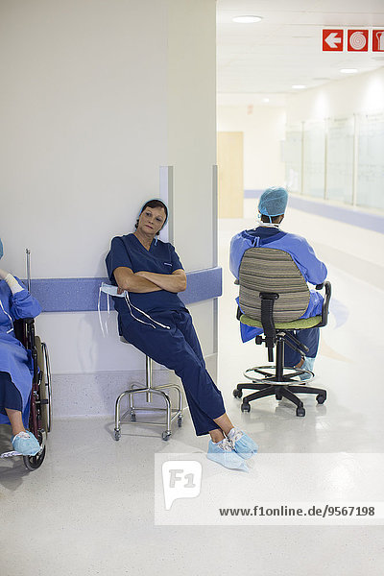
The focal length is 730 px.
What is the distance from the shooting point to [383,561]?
276 centimetres

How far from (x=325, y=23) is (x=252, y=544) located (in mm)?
4508

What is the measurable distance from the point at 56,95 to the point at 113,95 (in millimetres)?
319

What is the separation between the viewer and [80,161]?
4.14m

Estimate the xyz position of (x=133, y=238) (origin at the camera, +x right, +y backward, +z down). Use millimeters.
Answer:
(-317, -3996, -270)

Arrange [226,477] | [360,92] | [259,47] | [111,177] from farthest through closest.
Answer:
[360,92] → [259,47] → [111,177] → [226,477]

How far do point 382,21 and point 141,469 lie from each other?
4.12m

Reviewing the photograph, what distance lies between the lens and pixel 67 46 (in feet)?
13.3

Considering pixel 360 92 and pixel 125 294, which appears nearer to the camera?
pixel 125 294

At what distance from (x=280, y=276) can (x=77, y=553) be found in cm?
195

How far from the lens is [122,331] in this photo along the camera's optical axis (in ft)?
12.9

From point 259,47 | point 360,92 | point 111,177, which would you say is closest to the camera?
point 111,177

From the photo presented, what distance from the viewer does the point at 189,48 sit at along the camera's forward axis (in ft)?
13.9

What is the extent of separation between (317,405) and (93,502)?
177 centimetres

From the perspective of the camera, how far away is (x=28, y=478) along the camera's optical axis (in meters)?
3.49

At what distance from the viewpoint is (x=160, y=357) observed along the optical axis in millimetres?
3766

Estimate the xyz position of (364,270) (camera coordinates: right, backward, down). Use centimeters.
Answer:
(221, -939, -23)

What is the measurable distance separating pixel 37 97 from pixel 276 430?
89.9 inches

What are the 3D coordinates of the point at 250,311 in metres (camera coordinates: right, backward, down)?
(0.34, -4.33, 0.14)

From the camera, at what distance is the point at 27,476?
138 inches

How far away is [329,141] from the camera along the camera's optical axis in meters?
12.3

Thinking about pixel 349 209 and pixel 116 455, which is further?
pixel 349 209

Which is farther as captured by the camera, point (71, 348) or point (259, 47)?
point (259, 47)
